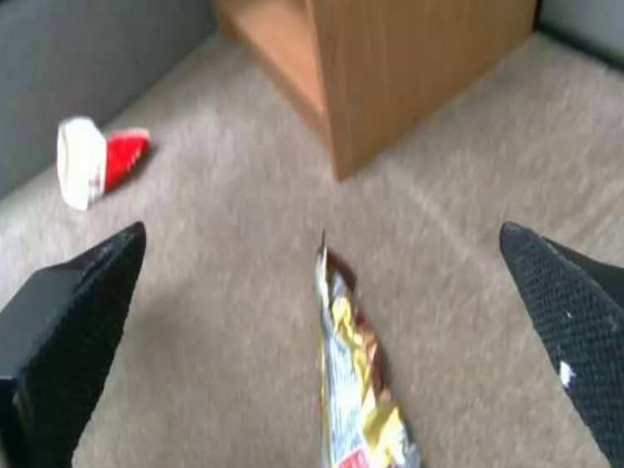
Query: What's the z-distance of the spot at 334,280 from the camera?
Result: 16.2 inches.
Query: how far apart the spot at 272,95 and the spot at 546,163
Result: 15.4 inches.
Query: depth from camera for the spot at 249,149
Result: 23.5 inches.
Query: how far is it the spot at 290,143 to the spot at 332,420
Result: 12.7 inches.
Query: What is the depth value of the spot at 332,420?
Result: 13.7 inches.
